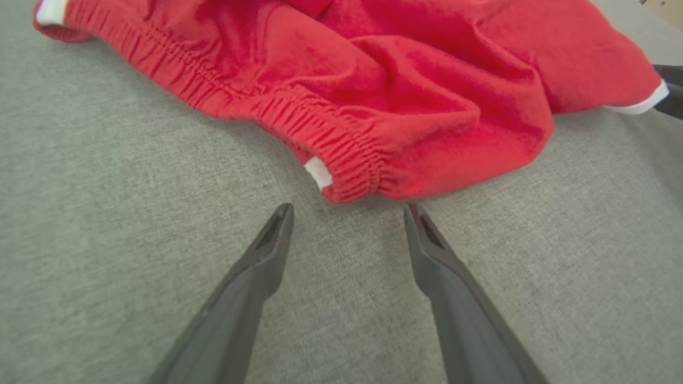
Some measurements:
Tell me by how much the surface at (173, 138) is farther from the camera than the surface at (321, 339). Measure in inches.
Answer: The surface at (173, 138) sits 0.9 inches further back.
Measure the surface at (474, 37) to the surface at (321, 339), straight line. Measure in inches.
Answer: approx 5.1 inches
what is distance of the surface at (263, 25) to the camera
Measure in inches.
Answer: Depth: 4.3 inches.
